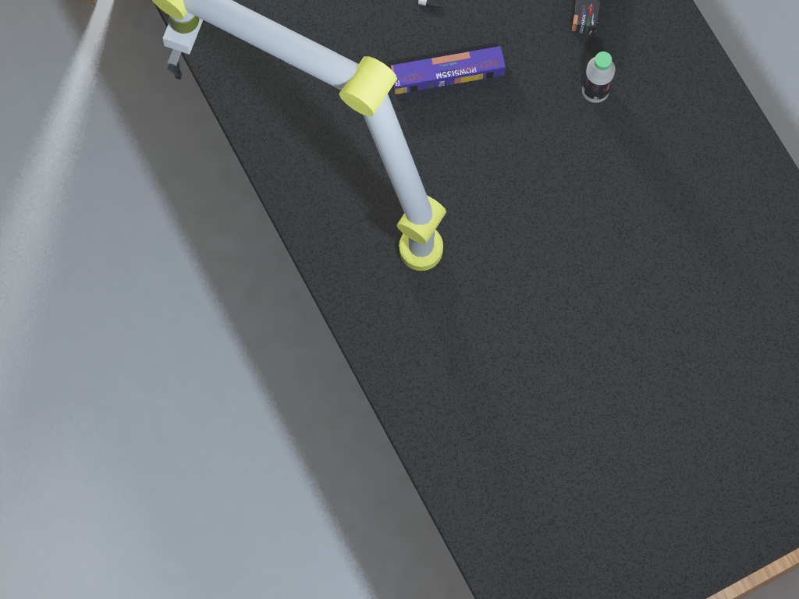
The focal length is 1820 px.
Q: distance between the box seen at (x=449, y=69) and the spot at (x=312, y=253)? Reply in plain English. Approximately 0.42 m.
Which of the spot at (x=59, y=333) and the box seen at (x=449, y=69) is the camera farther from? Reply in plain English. The spot at (x=59, y=333) is more distant.
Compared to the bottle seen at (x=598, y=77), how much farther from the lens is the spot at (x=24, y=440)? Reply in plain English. The spot at (x=24, y=440) sits 0.68 m further back.
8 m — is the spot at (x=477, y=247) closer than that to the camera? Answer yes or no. yes
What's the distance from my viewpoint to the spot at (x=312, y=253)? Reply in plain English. The depth is 3.30 m.
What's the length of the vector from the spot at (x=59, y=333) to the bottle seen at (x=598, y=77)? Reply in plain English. About 1.41 m.
